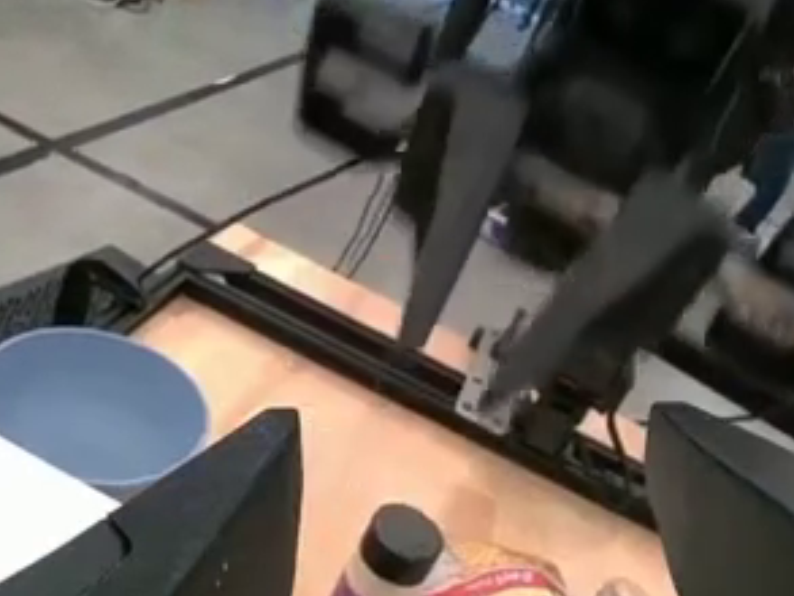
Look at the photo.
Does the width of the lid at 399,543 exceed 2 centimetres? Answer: yes
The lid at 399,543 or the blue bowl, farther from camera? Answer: the blue bowl
